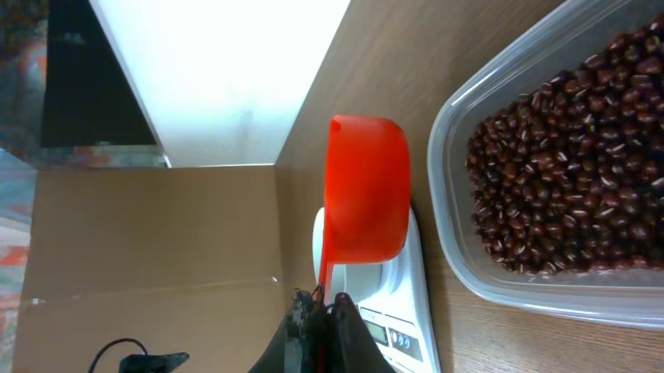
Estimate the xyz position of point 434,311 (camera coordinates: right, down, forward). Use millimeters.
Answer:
(105, 126, 337)

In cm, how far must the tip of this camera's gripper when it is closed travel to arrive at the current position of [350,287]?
25.3

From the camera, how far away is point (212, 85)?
71.2cm

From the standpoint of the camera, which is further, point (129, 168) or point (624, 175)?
point (129, 168)

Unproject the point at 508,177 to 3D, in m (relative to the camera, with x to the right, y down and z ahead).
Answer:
(0.099, -0.005, 0.184)

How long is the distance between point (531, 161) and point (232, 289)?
1.091 meters

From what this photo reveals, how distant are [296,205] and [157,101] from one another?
42.1cm

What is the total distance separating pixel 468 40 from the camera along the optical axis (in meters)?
0.284

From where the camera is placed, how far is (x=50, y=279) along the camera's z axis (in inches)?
39.46

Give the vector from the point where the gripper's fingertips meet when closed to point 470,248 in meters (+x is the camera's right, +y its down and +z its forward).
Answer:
(0.082, 0.001, 0.101)

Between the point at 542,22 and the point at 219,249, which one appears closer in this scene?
the point at 542,22

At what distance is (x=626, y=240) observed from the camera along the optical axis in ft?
0.470

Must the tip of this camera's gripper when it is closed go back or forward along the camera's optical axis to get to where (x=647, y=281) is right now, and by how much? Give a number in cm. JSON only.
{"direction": "forward", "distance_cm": 3.5}

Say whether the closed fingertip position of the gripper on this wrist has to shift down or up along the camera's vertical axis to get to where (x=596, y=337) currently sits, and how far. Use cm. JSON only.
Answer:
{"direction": "down", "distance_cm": 5.2}

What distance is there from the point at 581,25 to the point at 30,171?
1.440 metres

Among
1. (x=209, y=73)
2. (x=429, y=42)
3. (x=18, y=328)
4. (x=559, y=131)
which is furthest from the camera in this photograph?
(x=18, y=328)

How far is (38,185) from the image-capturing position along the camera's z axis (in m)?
1.080

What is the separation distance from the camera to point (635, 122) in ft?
0.439

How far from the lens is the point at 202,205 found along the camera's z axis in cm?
116.9

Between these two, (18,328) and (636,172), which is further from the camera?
(18,328)

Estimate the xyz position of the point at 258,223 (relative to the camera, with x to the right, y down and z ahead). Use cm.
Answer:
(-24.9, 13.2, 119.5)

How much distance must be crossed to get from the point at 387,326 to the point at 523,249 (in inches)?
10.08

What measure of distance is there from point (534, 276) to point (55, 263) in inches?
50.42

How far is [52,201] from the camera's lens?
3.519ft

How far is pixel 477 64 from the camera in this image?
27.5 cm

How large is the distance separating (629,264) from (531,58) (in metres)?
0.098

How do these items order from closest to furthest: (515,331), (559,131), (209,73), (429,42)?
(559,131) → (515,331) → (429,42) → (209,73)
